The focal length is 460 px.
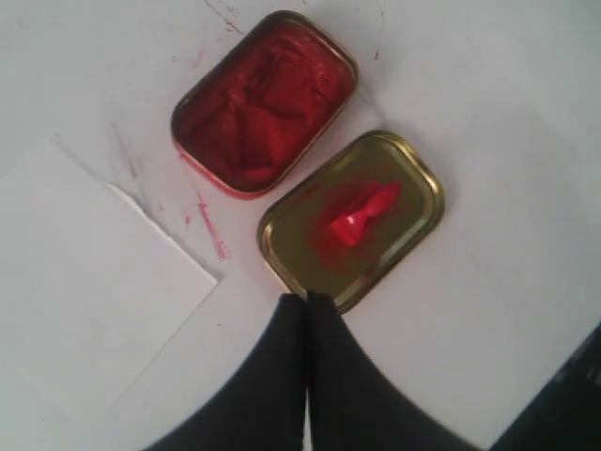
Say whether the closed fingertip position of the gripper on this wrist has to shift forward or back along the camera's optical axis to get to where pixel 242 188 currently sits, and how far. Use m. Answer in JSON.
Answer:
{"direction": "forward", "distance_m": 0.175}

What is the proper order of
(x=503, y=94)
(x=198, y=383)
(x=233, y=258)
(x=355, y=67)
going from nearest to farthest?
(x=198, y=383) < (x=233, y=258) < (x=355, y=67) < (x=503, y=94)

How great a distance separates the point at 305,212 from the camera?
1.033 feet

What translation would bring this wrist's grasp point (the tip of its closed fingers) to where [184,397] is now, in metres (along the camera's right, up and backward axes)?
(-0.069, -0.081, -0.151)

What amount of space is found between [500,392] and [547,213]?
5.44 inches

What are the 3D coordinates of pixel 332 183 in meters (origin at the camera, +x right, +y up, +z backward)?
(0.023, 0.015, -0.324)

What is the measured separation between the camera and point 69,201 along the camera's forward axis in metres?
0.28

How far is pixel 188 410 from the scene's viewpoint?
0.886 feet

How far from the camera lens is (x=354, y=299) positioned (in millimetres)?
305

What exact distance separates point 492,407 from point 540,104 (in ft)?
0.78

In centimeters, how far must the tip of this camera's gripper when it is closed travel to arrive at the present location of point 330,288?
18.8

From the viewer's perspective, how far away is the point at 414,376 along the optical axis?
0.30 m

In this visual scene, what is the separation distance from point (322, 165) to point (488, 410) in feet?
0.65

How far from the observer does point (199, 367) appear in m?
0.28

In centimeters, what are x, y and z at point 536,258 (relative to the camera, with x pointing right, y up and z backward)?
(17.6, -4.0, -34.6)

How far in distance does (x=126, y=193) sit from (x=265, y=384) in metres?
0.24

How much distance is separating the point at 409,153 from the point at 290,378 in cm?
28.0

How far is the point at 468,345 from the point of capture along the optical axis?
12.53 inches

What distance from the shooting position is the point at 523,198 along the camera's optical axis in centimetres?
35.7

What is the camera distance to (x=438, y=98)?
0.36 meters

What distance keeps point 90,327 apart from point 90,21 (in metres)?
0.20

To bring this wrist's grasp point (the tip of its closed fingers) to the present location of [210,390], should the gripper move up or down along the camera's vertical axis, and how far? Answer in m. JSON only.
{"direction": "down", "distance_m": 0.078}

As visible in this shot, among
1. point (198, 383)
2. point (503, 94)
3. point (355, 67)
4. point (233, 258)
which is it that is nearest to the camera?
point (198, 383)

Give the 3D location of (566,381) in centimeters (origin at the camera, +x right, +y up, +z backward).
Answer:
(18.7, -12.4, -32.8)

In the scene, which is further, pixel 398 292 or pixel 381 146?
pixel 381 146

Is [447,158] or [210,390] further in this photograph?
[447,158]

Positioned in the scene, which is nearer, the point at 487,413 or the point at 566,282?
the point at 487,413
